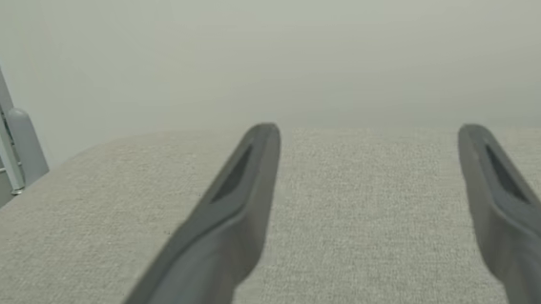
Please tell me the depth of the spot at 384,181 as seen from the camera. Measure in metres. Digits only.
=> 0.374
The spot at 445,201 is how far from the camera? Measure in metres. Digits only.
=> 0.335
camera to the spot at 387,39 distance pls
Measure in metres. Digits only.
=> 0.703
